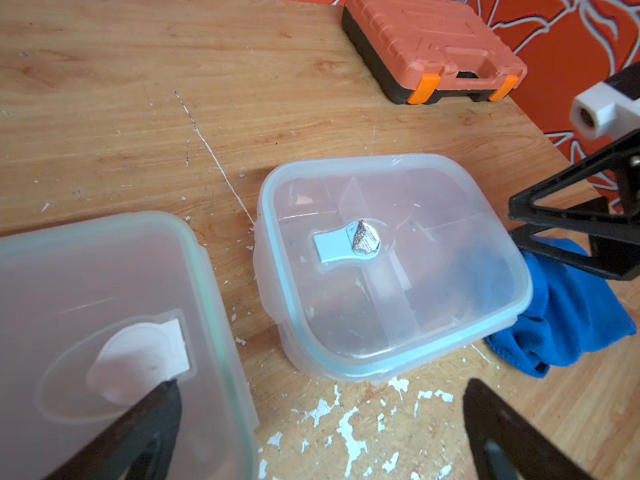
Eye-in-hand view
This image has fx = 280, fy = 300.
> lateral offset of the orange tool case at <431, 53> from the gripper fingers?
6.1in to the right
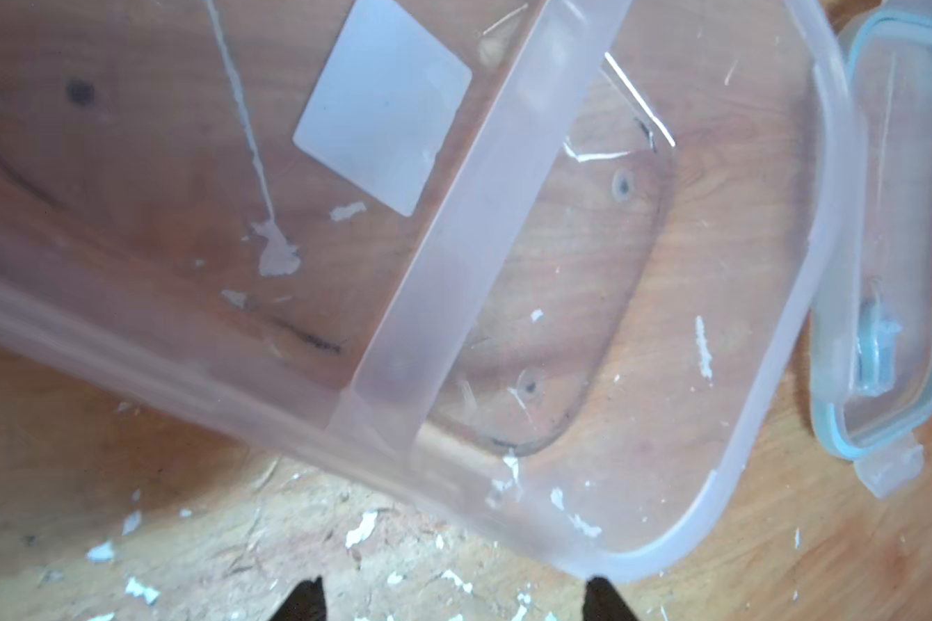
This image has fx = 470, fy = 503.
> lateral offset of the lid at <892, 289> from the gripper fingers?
10.2in to the right
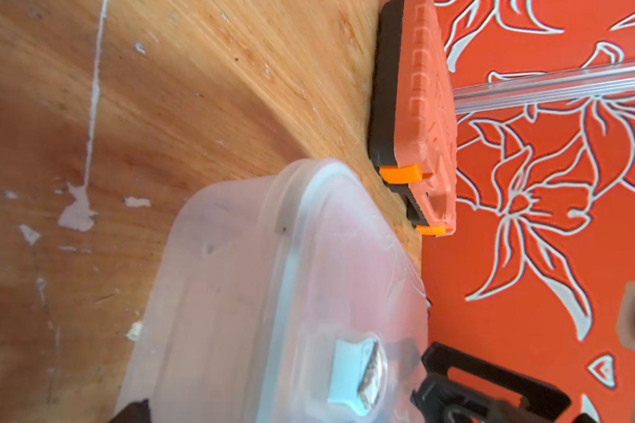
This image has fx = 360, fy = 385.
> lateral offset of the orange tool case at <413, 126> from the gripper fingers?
3.6in to the right
